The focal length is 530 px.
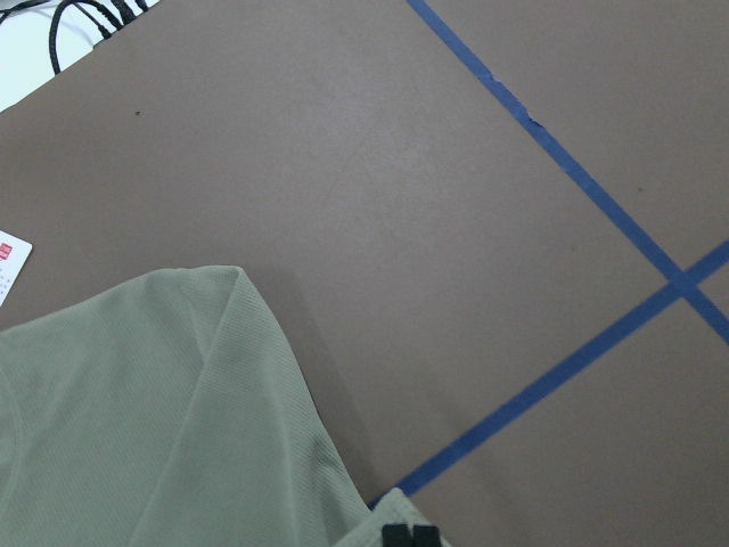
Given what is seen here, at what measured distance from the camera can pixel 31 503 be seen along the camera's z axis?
0.322m

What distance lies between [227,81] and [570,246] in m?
0.272

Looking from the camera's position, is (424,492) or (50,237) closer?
(424,492)

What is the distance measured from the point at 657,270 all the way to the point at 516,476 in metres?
0.143

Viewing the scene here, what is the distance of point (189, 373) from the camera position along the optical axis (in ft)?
1.078

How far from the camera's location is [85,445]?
328mm

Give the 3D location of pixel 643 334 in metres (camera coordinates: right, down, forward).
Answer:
(0.156, 0.035, 0.296)

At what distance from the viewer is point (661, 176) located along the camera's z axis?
320 millimetres

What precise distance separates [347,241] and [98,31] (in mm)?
406

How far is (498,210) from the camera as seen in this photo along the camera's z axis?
0.331 m

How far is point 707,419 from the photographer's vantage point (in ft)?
0.915

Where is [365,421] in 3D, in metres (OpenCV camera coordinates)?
(-0.001, 0.087, 0.307)

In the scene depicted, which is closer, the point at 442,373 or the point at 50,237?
the point at 442,373

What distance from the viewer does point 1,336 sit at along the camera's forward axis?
361mm

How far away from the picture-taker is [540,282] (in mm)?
314

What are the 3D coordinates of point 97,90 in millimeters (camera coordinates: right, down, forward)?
(-211, -142, 413)

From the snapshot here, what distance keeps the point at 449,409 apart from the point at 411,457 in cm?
3.4

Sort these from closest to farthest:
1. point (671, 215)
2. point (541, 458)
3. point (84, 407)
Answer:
1. point (541, 458)
2. point (671, 215)
3. point (84, 407)

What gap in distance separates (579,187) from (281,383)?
0.217 metres

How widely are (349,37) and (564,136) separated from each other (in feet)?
0.562

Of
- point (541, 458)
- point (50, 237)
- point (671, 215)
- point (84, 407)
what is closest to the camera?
point (541, 458)

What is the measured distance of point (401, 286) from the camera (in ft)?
1.074

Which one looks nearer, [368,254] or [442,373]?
[442,373]
